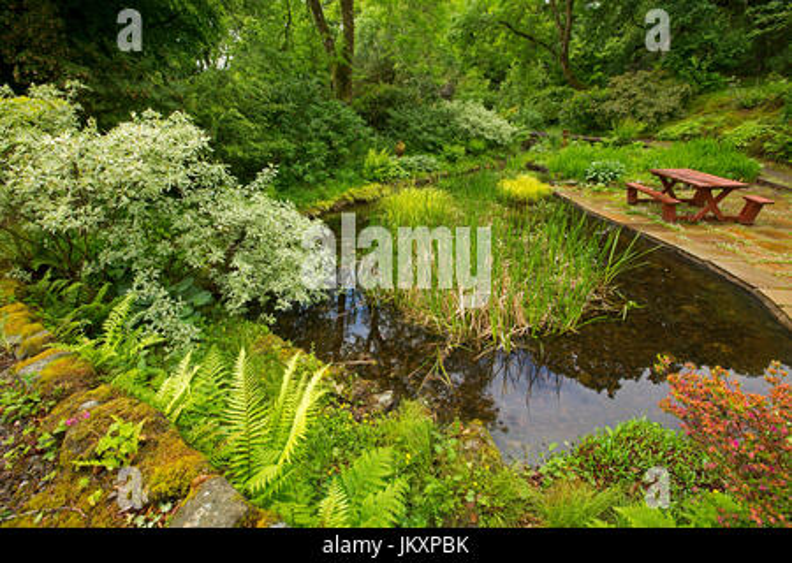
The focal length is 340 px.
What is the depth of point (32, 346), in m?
2.006
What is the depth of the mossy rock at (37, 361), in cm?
185.5
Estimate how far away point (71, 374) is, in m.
1.749
